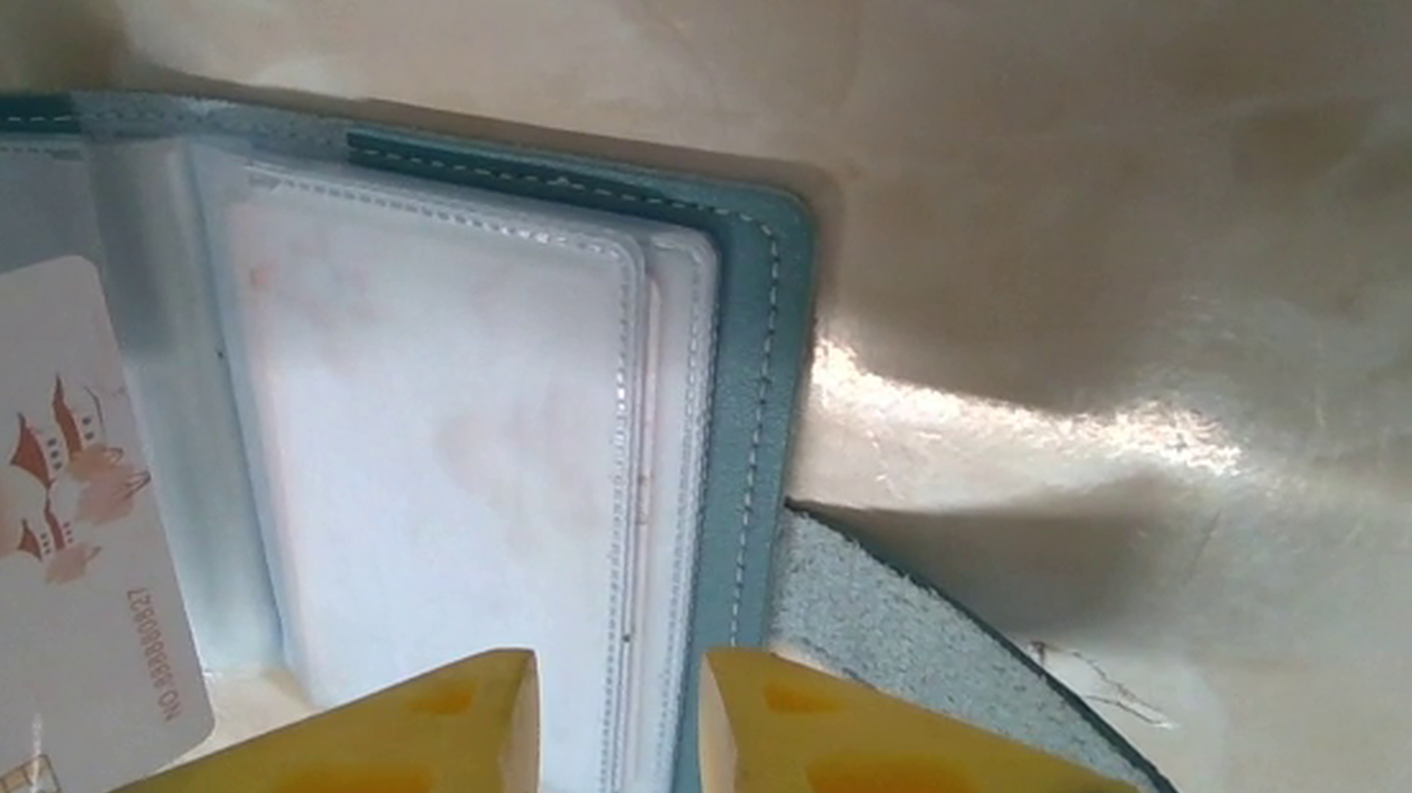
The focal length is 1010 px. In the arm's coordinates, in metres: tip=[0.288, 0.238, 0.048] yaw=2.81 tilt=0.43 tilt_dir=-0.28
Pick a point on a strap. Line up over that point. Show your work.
Strap: at (919, 653)
Spot straight below the gripper: (733, 497)
Gap right in the picture: about 0.024 m
Gap up in the picture: about -0.018 m
Picture right, in the arm's axes = (cos(yaw), sin(yaw)) = (cos(2.81), sin(2.81)) = (-0.946, 0.326)
Picture up, in the arm's axes = (-sin(yaw), cos(yaw)) = (-0.326, -0.946)
Move = gap right * picture right + gap up * picture up = 0.024 * (-0.946, 0.326) + (-0.018) * (-0.326, -0.946) = (-0.017, 0.025) m
Target = tip + move = (0.288, 0.238) + (-0.017, 0.025) = (0.271, 0.263) m
Distance to move = sqrt((-0.017)^2 + 0.025^2) = 0.030 m
Lined up before the move (within 0.02 m)? 0.030 >= 0.02, so no
